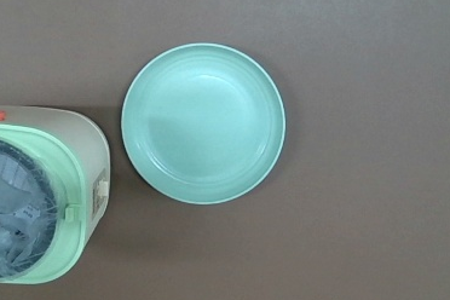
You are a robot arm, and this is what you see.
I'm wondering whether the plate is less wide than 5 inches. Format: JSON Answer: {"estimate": false}
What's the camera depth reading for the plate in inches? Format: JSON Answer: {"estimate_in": 23.2}
